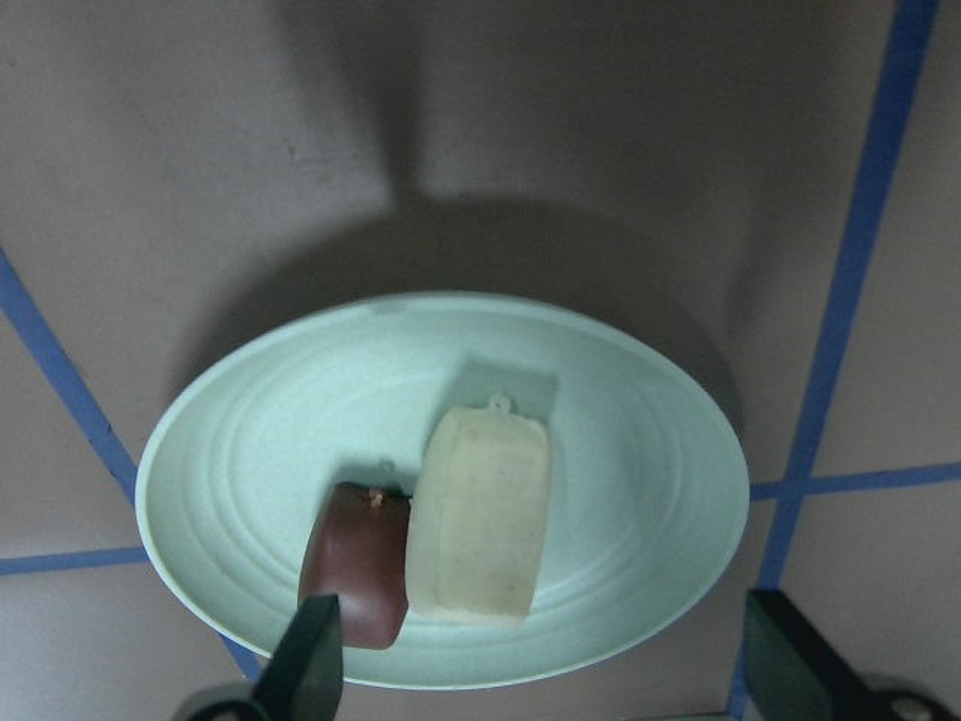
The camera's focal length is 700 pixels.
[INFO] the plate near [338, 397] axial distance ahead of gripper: 7 centimetres.
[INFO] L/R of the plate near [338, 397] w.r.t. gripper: Left.
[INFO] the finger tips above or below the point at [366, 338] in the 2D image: Below.
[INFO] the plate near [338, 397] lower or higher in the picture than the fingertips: Higher.
